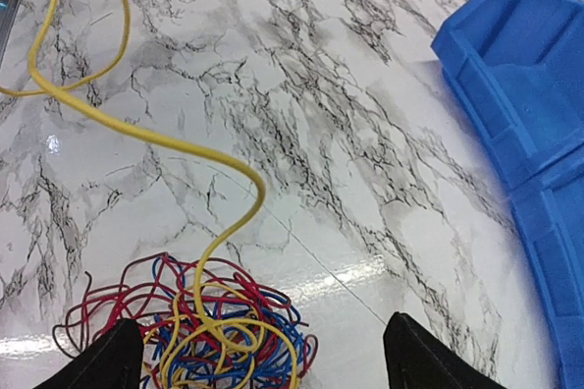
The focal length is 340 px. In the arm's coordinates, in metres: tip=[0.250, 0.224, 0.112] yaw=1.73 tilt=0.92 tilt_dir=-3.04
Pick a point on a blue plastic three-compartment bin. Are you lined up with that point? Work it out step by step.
Blue plastic three-compartment bin: pixel (508, 49)
Where the gripper would land if lowered straight down: (252, 333)
Offset right in the image: about 0.276 m
Offset up in the image: about 0.243 m
Image right, in the arm's axes = (cos(yaw), sin(yaw)) = (cos(1.73), sin(1.73)) = (-0.159, 0.987)
Image up, in the arm's axes = (-sin(yaw), cos(yaw)) = (-0.987, -0.159)
Move = offset right * image right + offset up * image up = 0.276 * (-0.159, 0.987) + 0.243 * (-0.987, -0.159) = (-0.284, 0.234) m
Goal = tip + move = (0.250, 0.224) + (-0.284, 0.234) = (-0.034, 0.458) m
Length of the move = sqrt((-0.284)^2 + 0.234^2) = 0.368 m
Lined up (within 0.02 m)? 0.368 >= 0.02, so no
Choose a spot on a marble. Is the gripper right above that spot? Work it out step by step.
Marble: pixel (280, 52)
Where the gripper would land if lowered straight down: (252, 333)
Offset right in the image: about 0.025 m
Offset up in the image: about 0.228 m
Image right, in the arm's axes = (cos(yaw), sin(yaw)) = (cos(1.73), sin(1.73)) = (-0.159, 0.987)
Image up, in the arm's axes = (-sin(yaw), cos(yaw)) = (-0.987, -0.159)
Move = offset right * image right + offset up * image up = 0.025 * (-0.159, 0.987) + 0.228 * (-0.987, -0.159) = (-0.229, -0.012) m
Goal = tip + move = (0.250, 0.224) + (-0.229, -0.012) = (0.021, 0.212) m
Length of the move = sqrt((-0.229)^2 + (-0.012)^2) = 0.229 m
Lined up (within 0.02 m)? 0.229 >= 0.02, so no
